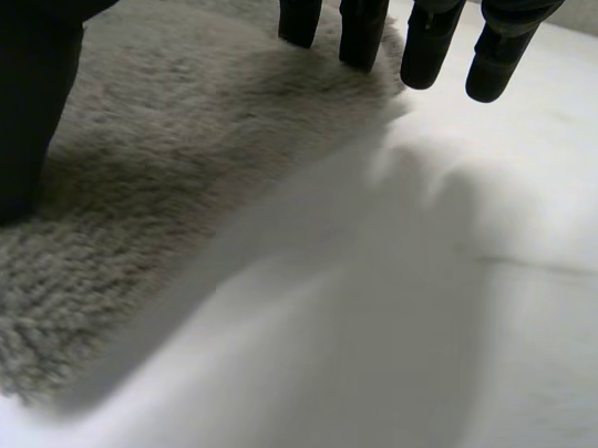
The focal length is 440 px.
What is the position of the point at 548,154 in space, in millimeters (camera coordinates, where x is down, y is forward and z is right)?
(-35, 225, 127)

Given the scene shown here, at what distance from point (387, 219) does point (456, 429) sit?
0.08 m

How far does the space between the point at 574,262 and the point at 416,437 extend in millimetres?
99

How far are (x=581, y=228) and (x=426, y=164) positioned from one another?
6.6 centimetres

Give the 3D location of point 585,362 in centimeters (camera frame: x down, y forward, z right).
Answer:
(3.8, 12.0, 7.8)

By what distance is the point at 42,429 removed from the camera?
0.09 metres

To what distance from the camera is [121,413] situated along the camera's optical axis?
90mm

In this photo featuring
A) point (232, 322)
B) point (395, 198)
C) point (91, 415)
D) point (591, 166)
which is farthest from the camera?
point (591, 166)

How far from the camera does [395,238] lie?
0.15m

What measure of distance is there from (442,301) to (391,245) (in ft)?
0.09

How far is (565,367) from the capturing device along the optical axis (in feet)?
0.39

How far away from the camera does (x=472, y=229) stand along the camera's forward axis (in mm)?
163

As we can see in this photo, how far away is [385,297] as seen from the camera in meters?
0.13

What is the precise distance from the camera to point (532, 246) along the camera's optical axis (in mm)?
160

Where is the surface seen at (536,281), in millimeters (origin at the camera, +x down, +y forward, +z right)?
(19, 145, 78)

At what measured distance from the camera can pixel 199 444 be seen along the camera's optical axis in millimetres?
88

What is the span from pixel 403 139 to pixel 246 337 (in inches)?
5.55

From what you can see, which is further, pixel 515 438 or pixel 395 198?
pixel 395 198

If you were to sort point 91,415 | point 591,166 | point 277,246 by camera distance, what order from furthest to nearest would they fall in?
point 591,166 → point 277,246 → point 91,415

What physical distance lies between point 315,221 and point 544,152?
14.6cm

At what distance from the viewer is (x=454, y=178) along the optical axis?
0.19 metres

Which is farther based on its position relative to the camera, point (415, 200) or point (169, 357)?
point (415, 200)

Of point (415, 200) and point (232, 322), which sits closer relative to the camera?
point (232, 322)
